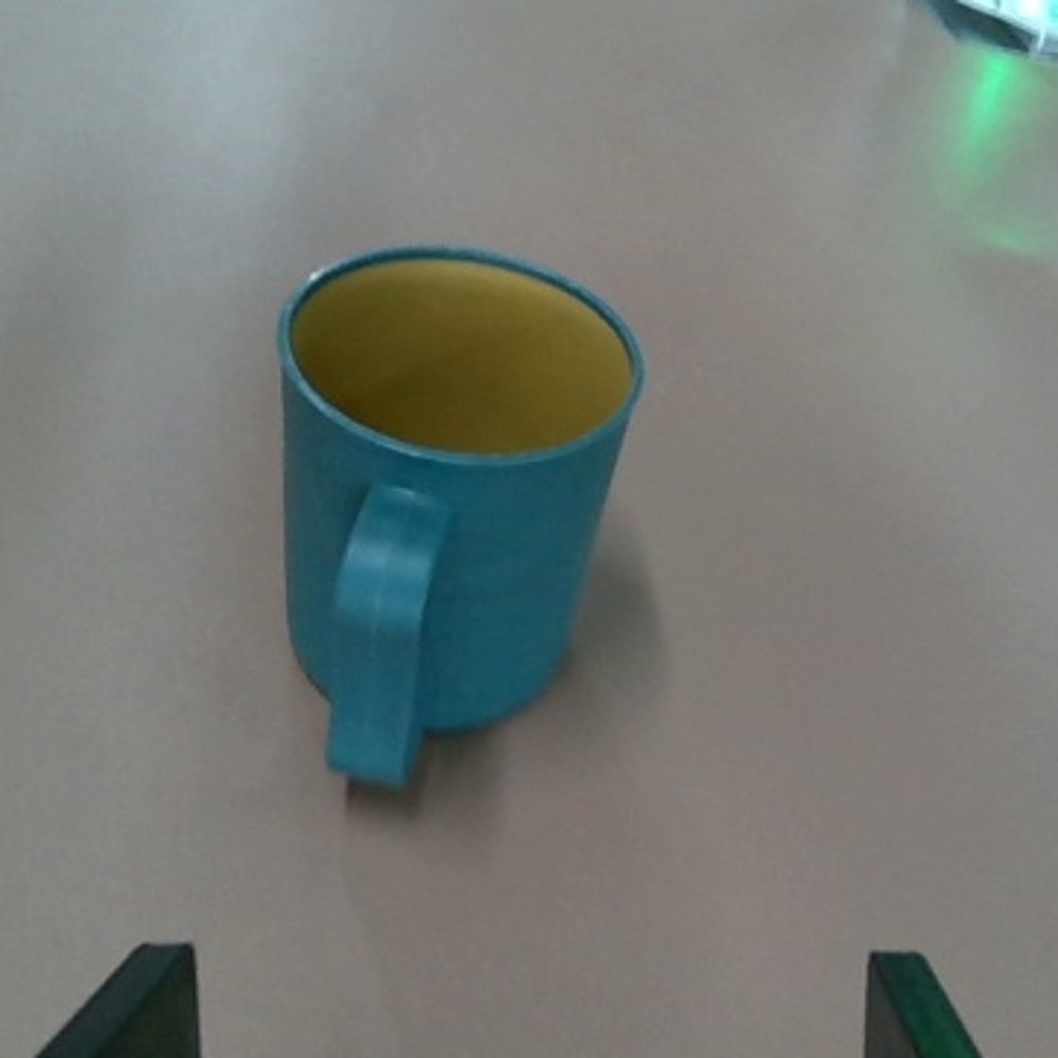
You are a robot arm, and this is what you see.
Q1. Let me know whether the cup at (460,384) exceeds 7 in in width. True or false?
A1. False.

Q2. From this photo, how wide is the handle at (401,527)? (in inches)
A2. 0.6 in.

Q3. What's the depth to the cup at (460,384)? (in inches)
A3. 11.5 in.

